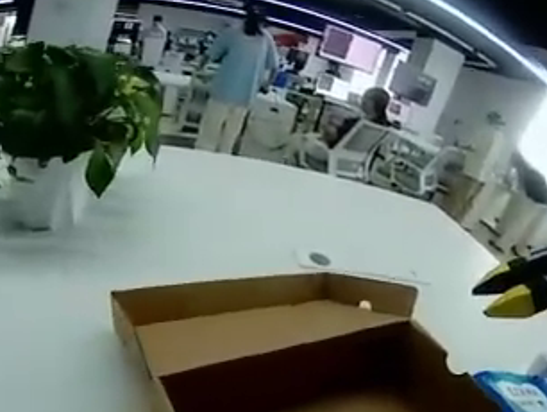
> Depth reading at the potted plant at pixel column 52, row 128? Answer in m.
0.43
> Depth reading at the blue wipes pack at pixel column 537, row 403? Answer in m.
0.36
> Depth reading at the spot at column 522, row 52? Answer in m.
3.75
